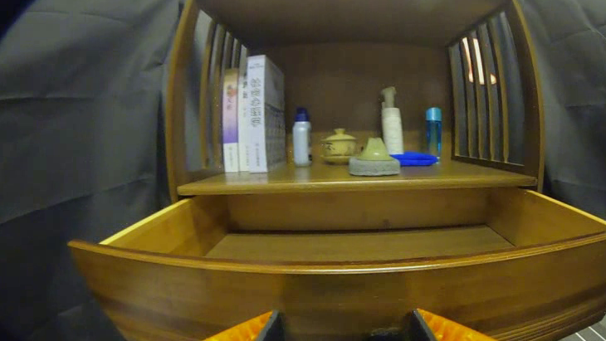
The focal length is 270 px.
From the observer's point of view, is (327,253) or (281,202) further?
(281,202)

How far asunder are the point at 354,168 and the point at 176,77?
310mm

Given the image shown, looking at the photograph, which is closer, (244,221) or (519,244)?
(519,244)

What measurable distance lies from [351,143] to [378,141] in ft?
0.49

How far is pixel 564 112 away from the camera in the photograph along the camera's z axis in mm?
702

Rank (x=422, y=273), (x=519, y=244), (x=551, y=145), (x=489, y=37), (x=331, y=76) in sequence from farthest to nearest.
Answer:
(x=551, y=145) → (x=331, y=76) → (x=489, y=37) → (x=519, y=244) → (x=422, y=273)

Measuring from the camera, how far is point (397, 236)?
0.41 m

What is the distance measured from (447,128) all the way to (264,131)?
46.3 centimetres

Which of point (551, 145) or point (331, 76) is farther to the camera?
point (551, 145)

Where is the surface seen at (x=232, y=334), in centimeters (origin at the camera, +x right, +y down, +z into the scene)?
(-3.9, 8.9, 10.6)

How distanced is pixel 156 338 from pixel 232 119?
45.5 centimetres

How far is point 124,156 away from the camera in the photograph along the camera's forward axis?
0.82m

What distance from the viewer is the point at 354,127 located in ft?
2.17

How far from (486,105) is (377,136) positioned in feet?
0.93

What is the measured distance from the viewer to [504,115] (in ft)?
1.23

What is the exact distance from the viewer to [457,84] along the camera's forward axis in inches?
22.66

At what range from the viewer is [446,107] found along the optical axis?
627mm

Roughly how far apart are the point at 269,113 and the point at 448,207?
1.266ft

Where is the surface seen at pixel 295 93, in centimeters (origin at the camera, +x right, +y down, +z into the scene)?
(-2.3, -22.7, 67.4)

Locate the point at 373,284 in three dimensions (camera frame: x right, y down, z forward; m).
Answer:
(0.035, 0.068, 0.127)

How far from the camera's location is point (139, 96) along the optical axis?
88.0 centimetres

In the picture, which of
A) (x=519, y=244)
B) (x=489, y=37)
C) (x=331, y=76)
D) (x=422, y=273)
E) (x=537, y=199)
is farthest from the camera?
(x=331, y=76)

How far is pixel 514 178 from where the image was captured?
0.30 meters
